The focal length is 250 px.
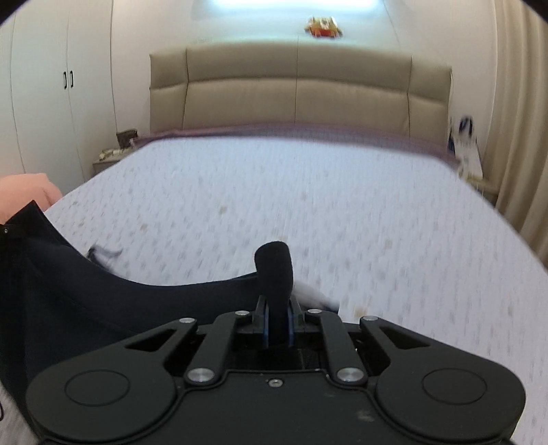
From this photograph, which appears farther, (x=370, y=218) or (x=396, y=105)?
(x=396, y=105)

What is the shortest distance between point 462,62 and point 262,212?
5.959 feet

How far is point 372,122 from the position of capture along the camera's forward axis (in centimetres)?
128.6

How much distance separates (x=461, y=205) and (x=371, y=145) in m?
0.669

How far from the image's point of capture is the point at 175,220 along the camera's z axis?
62.8 centimetres

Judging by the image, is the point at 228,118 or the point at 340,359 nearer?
the point at 340,359

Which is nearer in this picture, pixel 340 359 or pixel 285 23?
pixel 340 359

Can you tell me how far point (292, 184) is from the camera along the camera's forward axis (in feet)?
2.713

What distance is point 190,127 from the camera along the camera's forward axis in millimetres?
1374

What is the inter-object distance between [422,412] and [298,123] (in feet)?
4.793

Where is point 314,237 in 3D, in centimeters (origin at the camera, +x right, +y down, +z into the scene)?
(8.0, -0.9, 58.3)

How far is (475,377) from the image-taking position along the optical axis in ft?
0.152

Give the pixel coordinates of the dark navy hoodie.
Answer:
(85,308)

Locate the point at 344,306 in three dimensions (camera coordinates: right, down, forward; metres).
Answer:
(0.108, 0.109, 0.414)

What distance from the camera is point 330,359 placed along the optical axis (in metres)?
0.065

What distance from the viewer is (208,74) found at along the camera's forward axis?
4.084ft

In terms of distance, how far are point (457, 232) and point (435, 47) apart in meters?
1.466

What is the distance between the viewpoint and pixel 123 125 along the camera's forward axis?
1644mm
